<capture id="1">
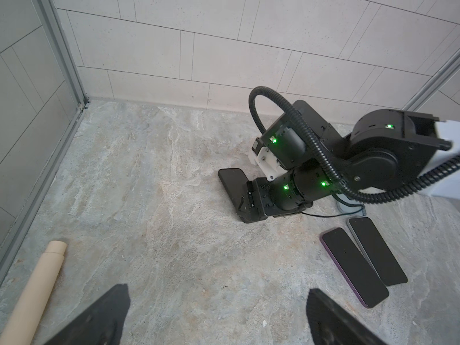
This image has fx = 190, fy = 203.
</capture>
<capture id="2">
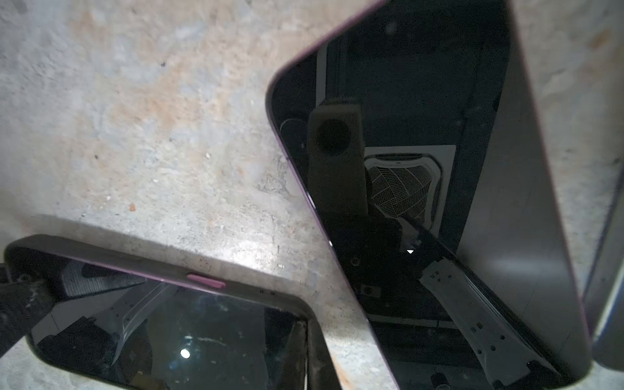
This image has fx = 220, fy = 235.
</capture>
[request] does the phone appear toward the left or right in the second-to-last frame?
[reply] right
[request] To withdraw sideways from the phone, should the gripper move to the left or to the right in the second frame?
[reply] right
